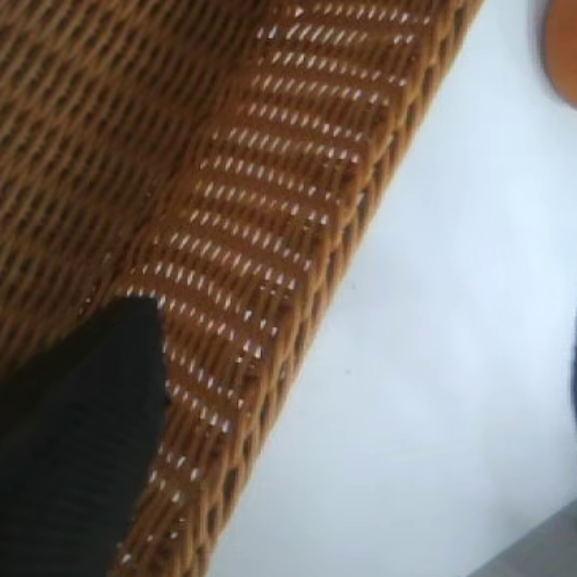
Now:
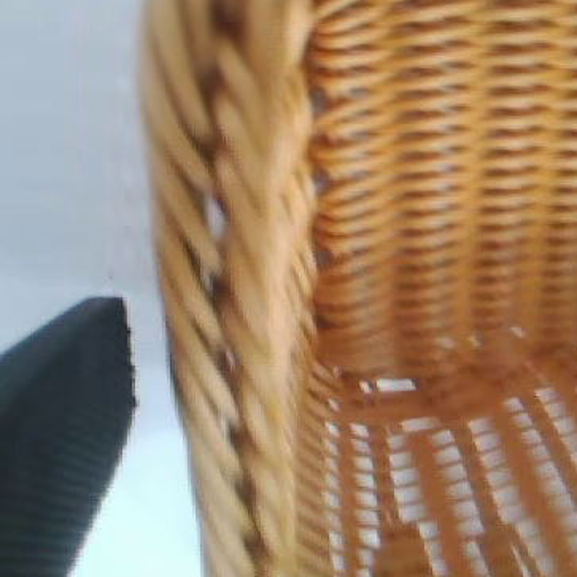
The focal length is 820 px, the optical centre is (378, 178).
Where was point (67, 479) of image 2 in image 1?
on the gripper
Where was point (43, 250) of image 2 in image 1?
out of view
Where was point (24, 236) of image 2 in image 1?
out of view
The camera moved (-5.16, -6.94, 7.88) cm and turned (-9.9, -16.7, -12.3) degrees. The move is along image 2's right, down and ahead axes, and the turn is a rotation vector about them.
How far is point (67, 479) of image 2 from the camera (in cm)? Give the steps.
Match in image 1: it moves with the camera, so can't triangulate
Depth by eye ≈ 10.1 cm
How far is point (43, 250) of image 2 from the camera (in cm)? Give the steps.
Match in image 1: out of view, so can't triangulate
Depth by eye ≈ 18.2 cm
